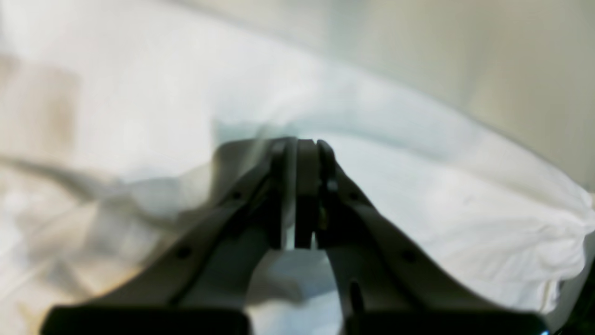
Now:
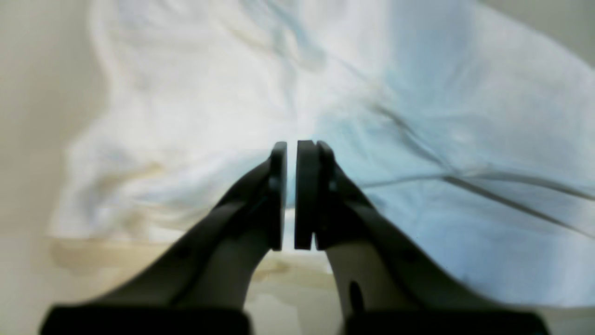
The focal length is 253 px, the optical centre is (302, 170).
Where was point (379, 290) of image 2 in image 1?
on the gripper
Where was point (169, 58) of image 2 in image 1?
out of view
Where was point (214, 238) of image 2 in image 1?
on the gripper
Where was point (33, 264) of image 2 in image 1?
out of view
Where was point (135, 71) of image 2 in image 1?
out of view
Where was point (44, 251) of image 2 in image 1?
out of view
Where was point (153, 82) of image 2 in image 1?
out of view
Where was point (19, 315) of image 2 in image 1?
out of view
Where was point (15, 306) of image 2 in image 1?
out of view
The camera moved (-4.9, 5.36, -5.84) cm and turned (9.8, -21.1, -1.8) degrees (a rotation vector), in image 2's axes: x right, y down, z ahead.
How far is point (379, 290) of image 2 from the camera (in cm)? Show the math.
In image 1: it moves with the camera, so can't triangulate
Depth: about 6.3 cm
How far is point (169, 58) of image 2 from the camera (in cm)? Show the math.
In image 1: out of view, so can't triangulate
Depth: about 15.5 cm
